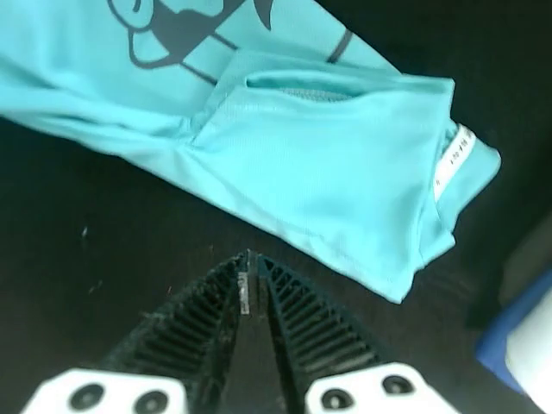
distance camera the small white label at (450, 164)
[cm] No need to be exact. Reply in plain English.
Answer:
The range from the camera to the small white label at (450, 164) is 22 cm.
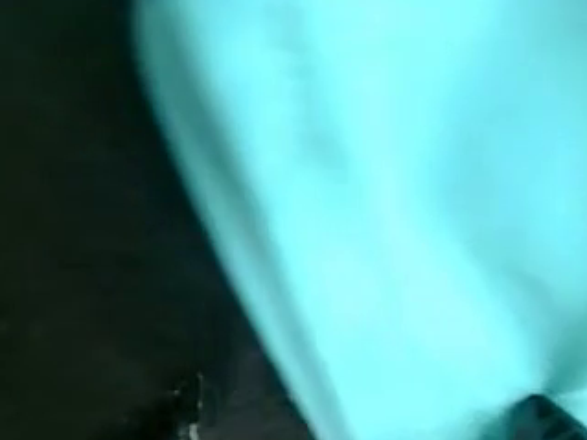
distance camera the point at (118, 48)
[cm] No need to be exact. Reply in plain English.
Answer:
The range from the camera to the point at (118, 48) is 11 cm.
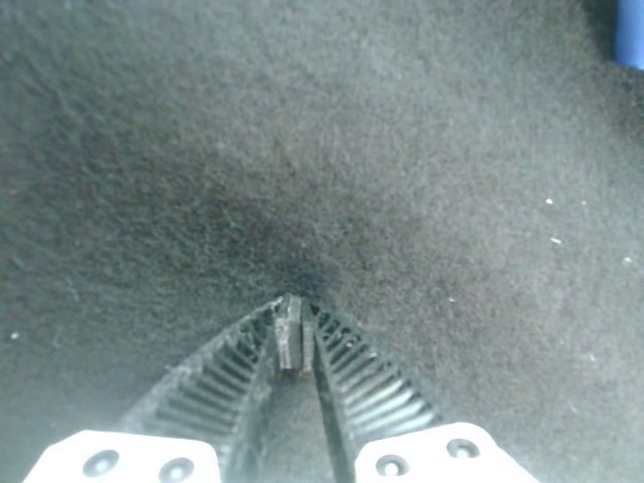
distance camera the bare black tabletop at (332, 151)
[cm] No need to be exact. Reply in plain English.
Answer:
The range from the camera to the bare black tabletop at (332, 151) is 15 cm.
